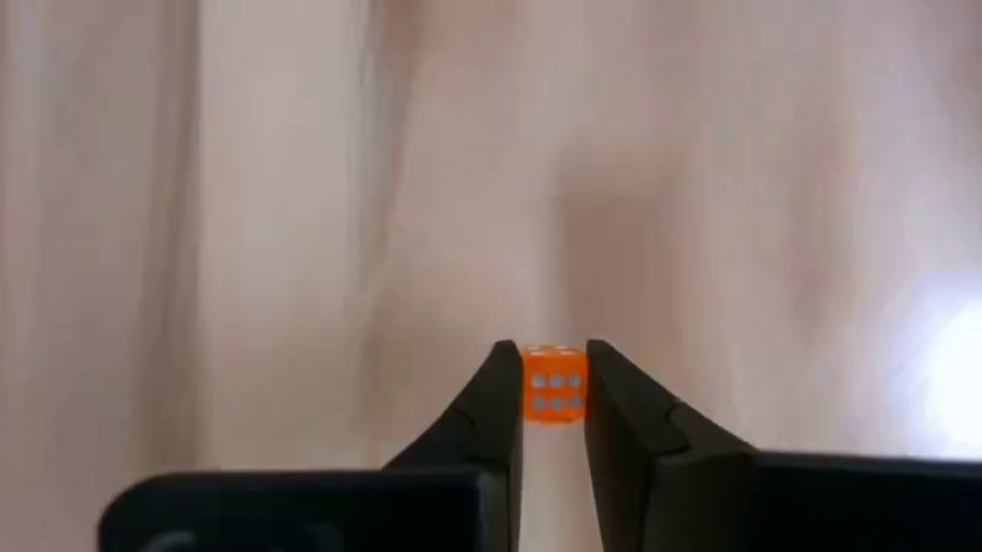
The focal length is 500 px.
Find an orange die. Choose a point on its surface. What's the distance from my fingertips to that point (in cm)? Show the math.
Where the fingertips would meet: pixel (549, 359), depth ≈ 10.9 cm
Orange die: pixel (554, 361), depth ≈ 9.3 cm
Forward = object depth - fingertip depth = 9.3 - 10.9 = -1.6 cm
Right of the fingertips ≈ -0.1 cm
Down from the fingertips ≈ -0.2 cm
Straight-line distance = sqrt(forward^2 + right^2 + down^2) = sqrt((-1.6)^2 + (-0.1)^2 + (-0.2)^2) = 1.6 cm
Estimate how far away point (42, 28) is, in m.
0.125
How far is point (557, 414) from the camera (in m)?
0.093
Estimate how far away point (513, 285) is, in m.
0.134
